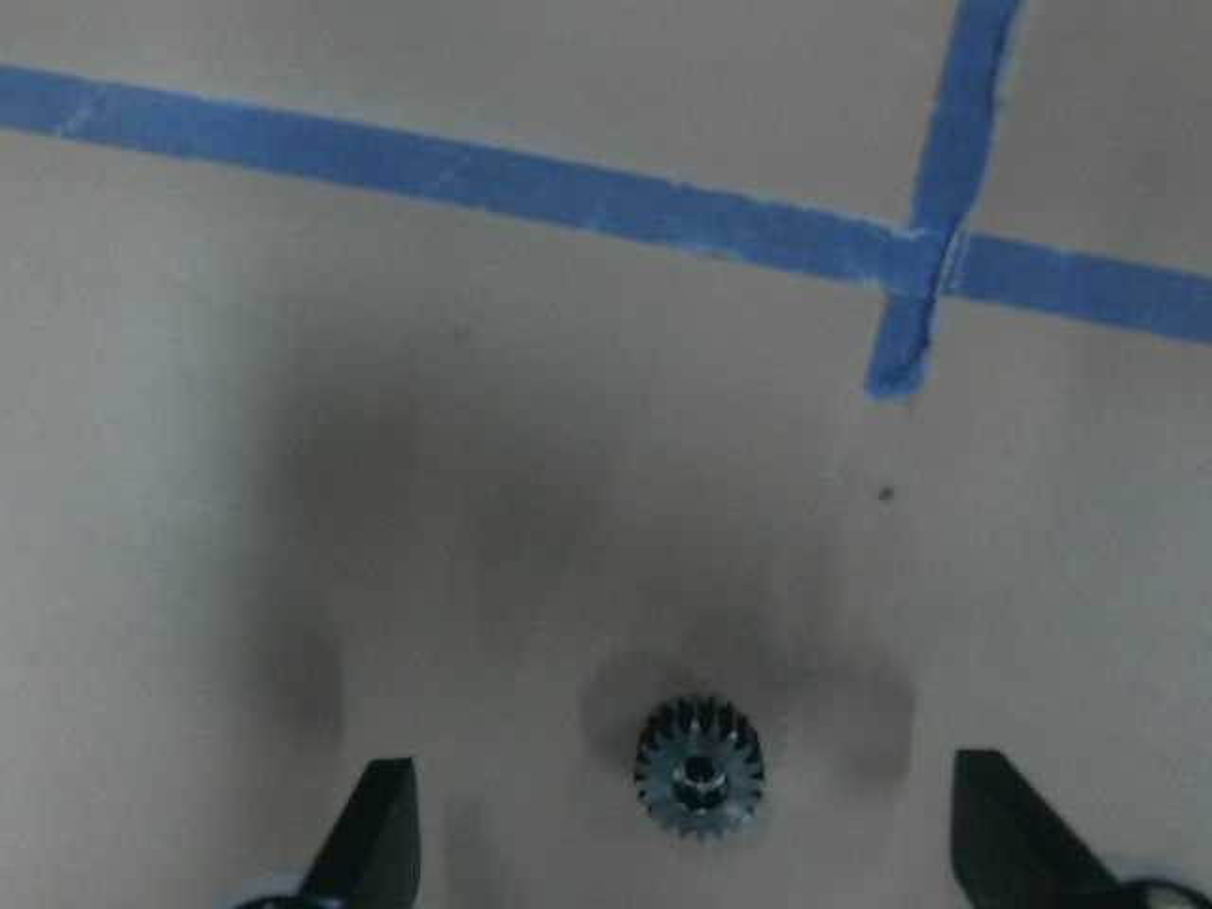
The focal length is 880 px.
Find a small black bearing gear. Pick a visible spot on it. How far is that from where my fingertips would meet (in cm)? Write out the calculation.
Where the fingertips would meet: pixel (678, 772), depth ≈ 16.0 cm
Small black bearing gear: pixel (701, 771), depth ≈ 15.0 cm
Forward = object depth - fingertip depth = 15.0 - 16.0 = -1.0 cm
Right of the fingertips ≈ 0.3 cm
Down from the fingertips ≈ -0.4 cm
Distance = √(forward² + right² + down²) = √((-1.0)² + 0.3² + (-0.4)²) = 1.1 cm
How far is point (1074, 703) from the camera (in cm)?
14.9
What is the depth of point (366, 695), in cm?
15.8
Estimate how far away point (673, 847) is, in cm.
16.0
